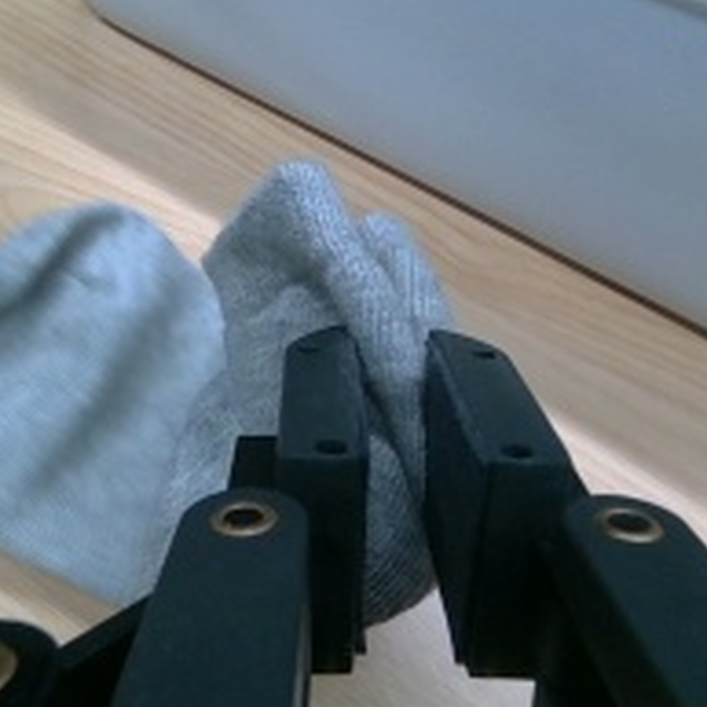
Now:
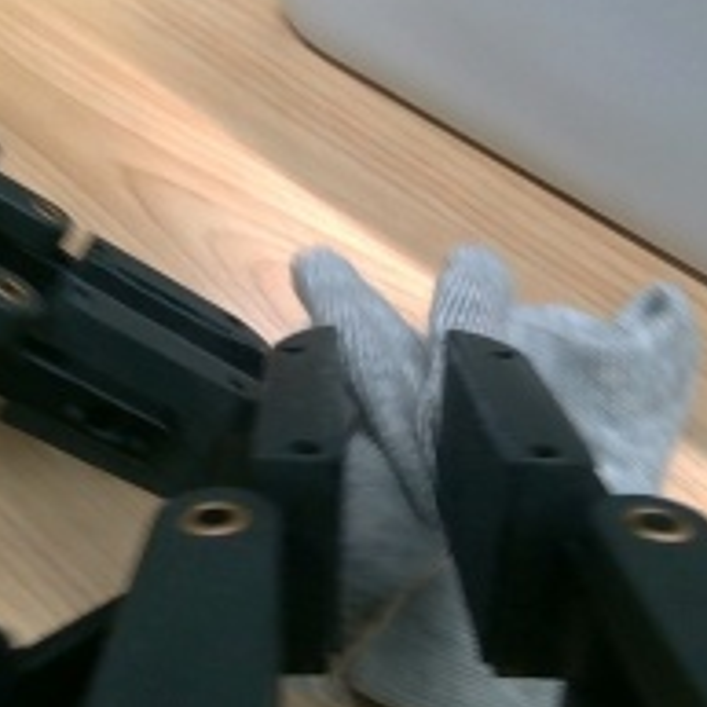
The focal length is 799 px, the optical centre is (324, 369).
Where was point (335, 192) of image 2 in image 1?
[120, 147]
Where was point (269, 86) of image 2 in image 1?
[67, 59]
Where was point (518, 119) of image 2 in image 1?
[276, 70]
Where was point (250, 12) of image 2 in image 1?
out of view
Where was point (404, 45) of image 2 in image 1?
[177, 13]
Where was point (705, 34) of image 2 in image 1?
out of view
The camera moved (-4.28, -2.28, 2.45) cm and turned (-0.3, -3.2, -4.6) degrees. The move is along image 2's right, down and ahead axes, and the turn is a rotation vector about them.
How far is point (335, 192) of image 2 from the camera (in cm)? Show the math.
Same point in image 1: (120, 147)
Lens distortion: small
With the camera's turn undone = (120, 147) rotated by (0.3, 3.2, 4.6) degrees = (185, 131)
Parallax in x = 185 - 335 = -150 px
Pixels from centre = 185 - 324 = -139 px
Depth = (focal length × move right - pixels from centre × move ahead) / parallax = (799 × (-4.28) - (-139) × 2.45) / (-150) = (-3419.72 - (-340.55)) / (-150) = -3079.17 / (-150) = 20.5 cm
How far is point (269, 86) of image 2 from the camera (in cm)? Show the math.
Same point in image 1: (67, 59)
Lens distortion: small
With the camera's turn undone = (67, 59) rotated by (0.3, 3.2, 4.6) degrees = (140, 41)
Parallax in x = 140 - 269 = -129 px
Pixels from centre = 140 - 324 = -184 px
Depth = (focal length × move right - pixels from centre × move ahead) / parallax = (799 × (-4.28) - (-184) × 2.45) / (-129) = (-3419.72 - (-450.8)) / (-129) = -2968.92 / (-129) = 23.0 cm
